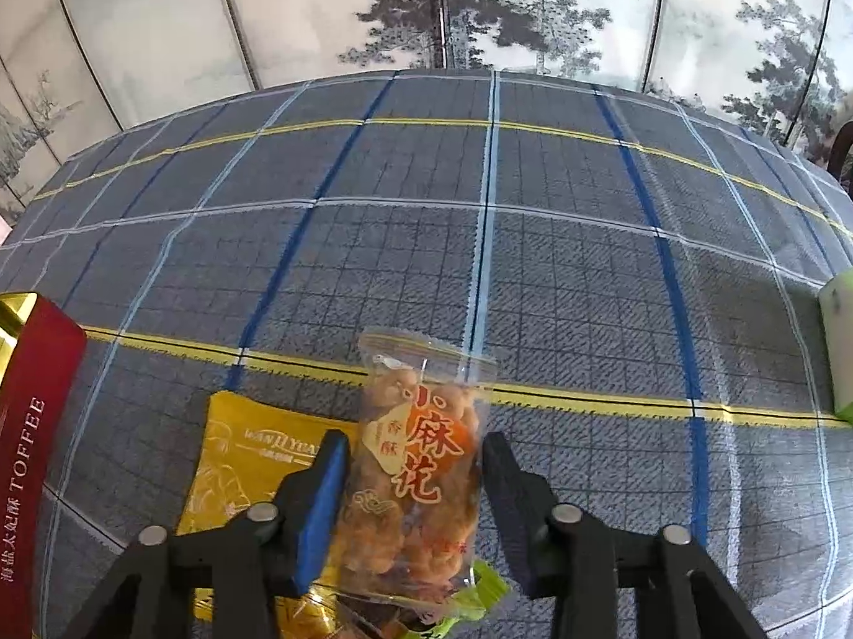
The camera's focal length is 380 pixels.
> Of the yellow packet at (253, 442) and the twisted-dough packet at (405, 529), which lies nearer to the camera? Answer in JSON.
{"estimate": "twisted-dough packet"}
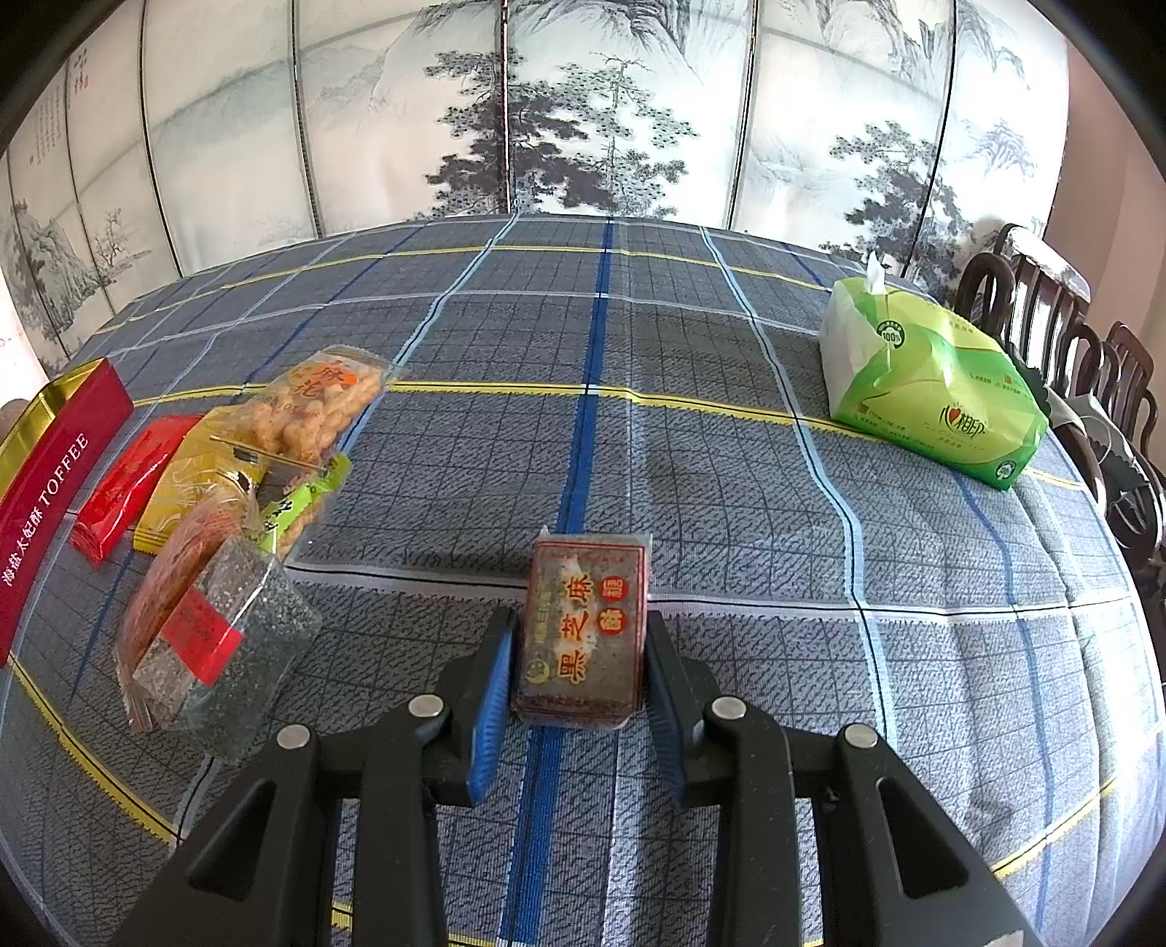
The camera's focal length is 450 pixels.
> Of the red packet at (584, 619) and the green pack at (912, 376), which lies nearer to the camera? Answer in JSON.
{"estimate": "red packet"}
